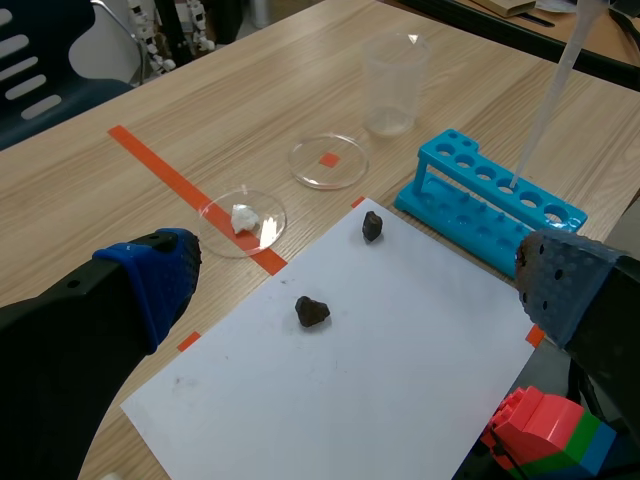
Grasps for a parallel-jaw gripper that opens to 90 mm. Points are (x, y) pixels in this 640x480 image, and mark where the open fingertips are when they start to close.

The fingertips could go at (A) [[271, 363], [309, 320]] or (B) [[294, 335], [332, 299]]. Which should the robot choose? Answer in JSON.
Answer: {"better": "B", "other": "finger_hits_object"}

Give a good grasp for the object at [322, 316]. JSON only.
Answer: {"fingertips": [[307, 337], [317, 295]]}

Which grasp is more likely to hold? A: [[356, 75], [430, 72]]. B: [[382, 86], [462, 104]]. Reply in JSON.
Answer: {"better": "A", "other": "finger_hits_object"}

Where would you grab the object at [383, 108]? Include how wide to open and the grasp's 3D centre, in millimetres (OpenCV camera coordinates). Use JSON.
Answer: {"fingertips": [[354, 69], [431, 75]], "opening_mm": 90, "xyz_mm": [81, -204, 457]}

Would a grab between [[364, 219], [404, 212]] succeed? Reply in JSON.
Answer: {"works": false, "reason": "blocked"}

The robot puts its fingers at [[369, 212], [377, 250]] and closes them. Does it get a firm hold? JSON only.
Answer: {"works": true}

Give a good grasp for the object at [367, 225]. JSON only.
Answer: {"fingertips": [[352, 232], [391, 228]]}

